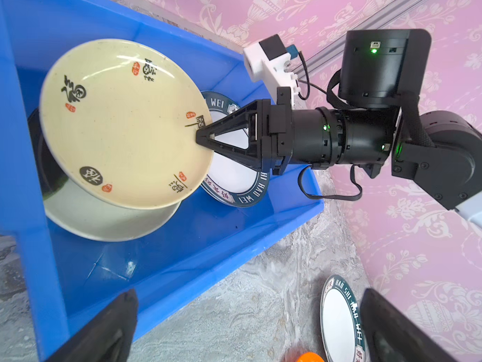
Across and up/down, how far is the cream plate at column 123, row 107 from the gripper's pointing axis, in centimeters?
You'd move 11.8 cm left and 3.4 cm up.
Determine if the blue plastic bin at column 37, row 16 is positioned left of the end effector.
yep
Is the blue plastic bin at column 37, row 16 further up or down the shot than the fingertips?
In the shot, the blue plastic bin at column 37, row 16 appears further up.
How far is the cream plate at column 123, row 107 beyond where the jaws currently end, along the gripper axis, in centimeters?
16.8 cm forward.
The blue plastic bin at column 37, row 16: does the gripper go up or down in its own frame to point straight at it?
Go up.
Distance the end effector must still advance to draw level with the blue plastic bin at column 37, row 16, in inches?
6.0 in more.
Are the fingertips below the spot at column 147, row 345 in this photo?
Nope.
